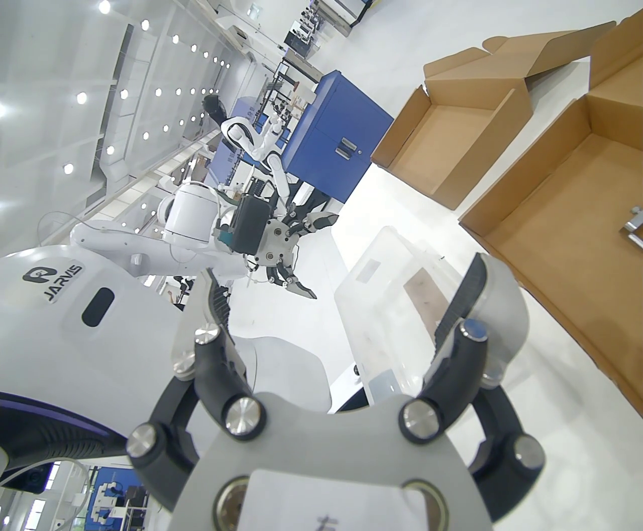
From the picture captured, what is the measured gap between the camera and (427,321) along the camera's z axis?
422mm

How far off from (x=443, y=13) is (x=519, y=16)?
1104mm

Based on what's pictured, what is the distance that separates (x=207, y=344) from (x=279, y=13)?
6446 mm

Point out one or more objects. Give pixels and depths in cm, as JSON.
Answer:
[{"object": "bin", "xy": [387, 296], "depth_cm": 52.4}, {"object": "blue cabinet", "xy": [331, 136], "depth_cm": 131.6}]

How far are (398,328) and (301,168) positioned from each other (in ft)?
3.610

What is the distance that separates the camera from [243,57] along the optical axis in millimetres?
4908

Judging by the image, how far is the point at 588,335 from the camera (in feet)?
0.815

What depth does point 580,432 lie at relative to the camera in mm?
225

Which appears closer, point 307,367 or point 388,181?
point 307,367

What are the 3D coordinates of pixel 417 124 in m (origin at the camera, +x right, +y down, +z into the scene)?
(0.239, -0.349, 0.660)

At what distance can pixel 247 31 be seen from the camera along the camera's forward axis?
449.9 centimetres

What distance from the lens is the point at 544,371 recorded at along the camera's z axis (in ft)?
0.891

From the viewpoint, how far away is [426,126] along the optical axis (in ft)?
2.073

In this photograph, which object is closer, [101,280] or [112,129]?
[101,280]

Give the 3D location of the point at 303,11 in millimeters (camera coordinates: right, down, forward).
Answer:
(-552, -4650, 4441)

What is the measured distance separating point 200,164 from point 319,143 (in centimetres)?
467.6

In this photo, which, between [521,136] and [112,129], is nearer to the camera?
[521,136]

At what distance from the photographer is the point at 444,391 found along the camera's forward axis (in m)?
0.065
